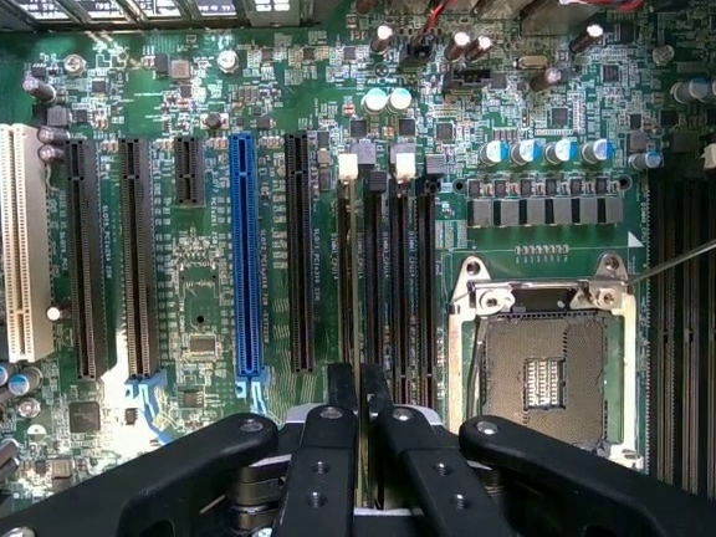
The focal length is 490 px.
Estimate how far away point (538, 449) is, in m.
0.095
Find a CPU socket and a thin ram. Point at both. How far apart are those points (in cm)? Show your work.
CPU socket: at (542, 376), depth ≈ 19.6 cm
Thin ram: at (354, 313), depth ≈ 18.5 cm
Difference across the image ≈ 8.1 cm
Depth difference = 19.6 - 18.5 = 1.1 cm
Distance = √(difference across the image² + depth difference²) = √(8.1² + 1.1²) = 8.2 cm
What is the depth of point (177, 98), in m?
0.190
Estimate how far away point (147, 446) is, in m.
0.195
